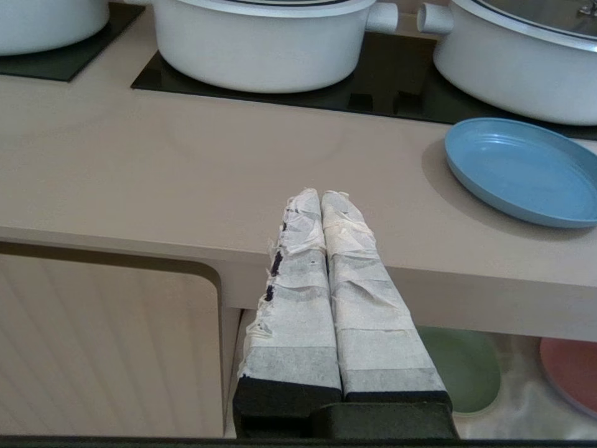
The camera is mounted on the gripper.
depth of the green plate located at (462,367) 760 mm.
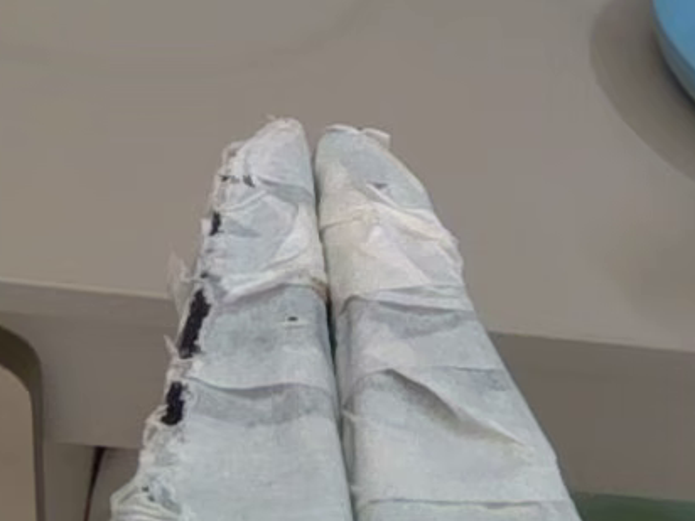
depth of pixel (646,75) 473 mm.
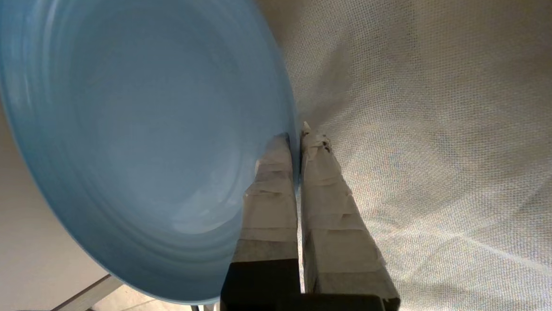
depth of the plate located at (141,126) 214 mm.
